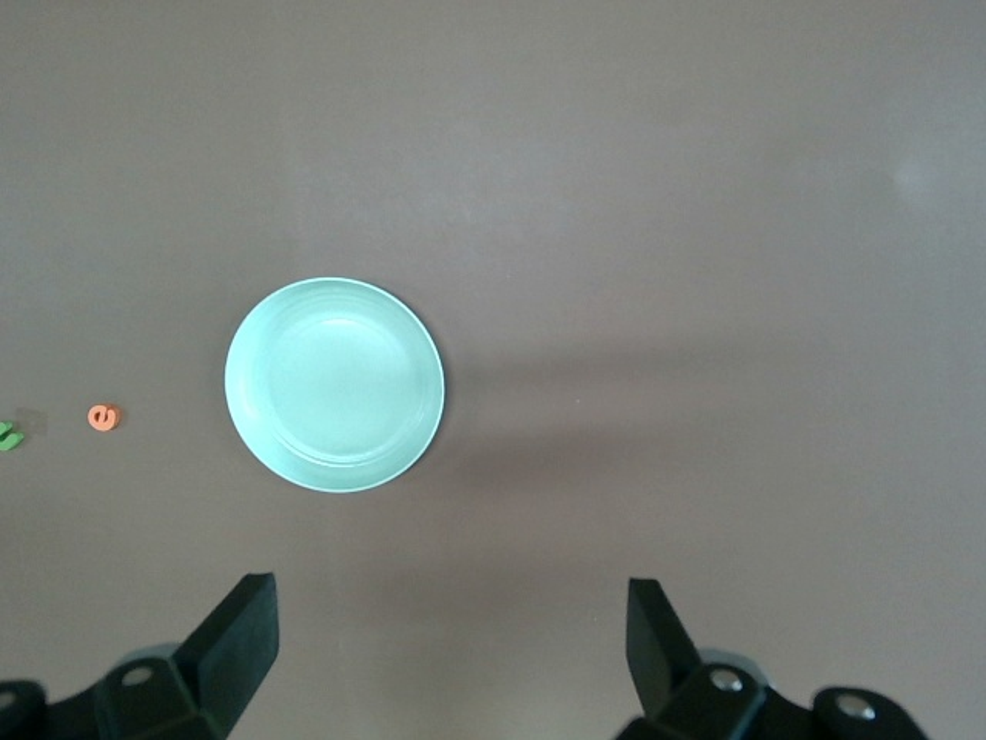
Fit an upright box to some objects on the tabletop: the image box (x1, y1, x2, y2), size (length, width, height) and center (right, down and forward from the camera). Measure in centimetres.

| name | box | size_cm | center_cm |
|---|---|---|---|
| light turquoise plate | [225, 278, 444, 493] | [19.3, 19.3, 2.0] | [-14.4, 1.5, 55.2] |

